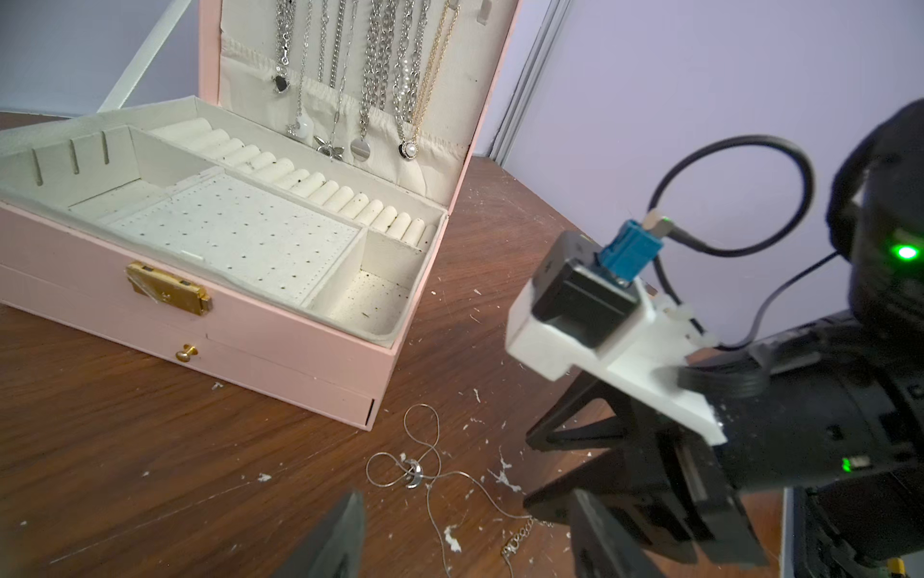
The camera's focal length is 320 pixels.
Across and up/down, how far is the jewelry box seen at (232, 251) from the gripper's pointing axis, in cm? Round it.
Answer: Left 14 cm and up 3 cm.
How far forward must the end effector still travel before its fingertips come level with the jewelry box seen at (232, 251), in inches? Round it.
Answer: About 5 in.
